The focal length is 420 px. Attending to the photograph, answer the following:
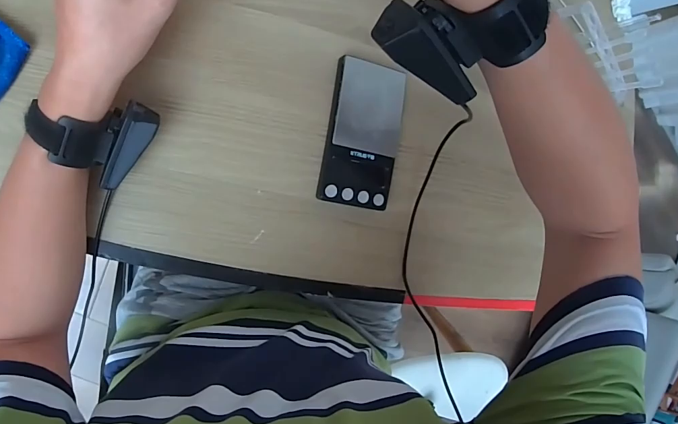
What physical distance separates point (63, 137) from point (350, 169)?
250 millimetres

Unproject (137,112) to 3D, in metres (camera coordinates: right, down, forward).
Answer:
(-0.144, -0.071, 0.267)

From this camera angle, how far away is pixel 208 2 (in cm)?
33.2

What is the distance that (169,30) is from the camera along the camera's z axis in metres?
0.32

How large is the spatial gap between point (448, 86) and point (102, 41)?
0.692ft

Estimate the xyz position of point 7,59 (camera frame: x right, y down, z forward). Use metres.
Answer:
(-0.277, -0.129, 0.252)

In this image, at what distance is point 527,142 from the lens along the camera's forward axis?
10.12 inches

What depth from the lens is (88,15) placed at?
0.639ft

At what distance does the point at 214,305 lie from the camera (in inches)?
17.66

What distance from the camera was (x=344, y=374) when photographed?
0.35 meters

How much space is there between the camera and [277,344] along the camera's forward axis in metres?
0.38

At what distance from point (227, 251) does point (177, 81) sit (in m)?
0.16

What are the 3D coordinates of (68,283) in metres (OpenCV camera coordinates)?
(-0.213, 0.065, 0.281)

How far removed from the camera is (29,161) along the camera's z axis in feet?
0.74

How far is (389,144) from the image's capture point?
0.40m
